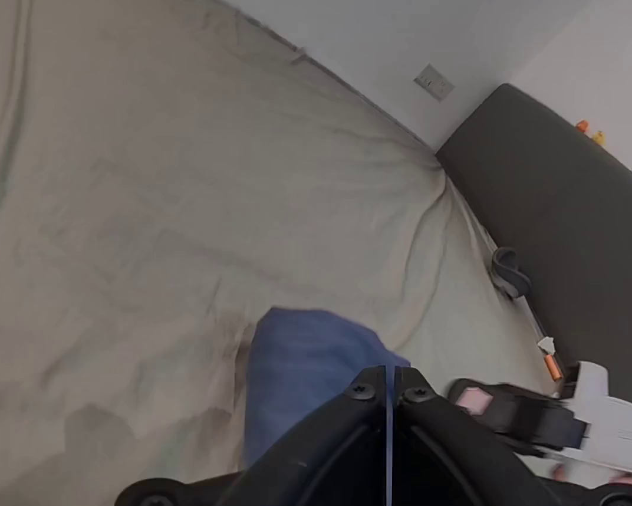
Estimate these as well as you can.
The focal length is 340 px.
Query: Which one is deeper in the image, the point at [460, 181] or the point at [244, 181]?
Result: the point at [460, 181]
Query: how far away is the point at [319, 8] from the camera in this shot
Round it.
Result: 108 cm
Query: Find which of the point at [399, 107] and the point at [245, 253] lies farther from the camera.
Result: the point at [399, 107]
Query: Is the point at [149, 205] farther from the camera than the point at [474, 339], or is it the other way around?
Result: the point at [474, 339]
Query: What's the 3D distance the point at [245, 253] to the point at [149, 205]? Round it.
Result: 12 cm
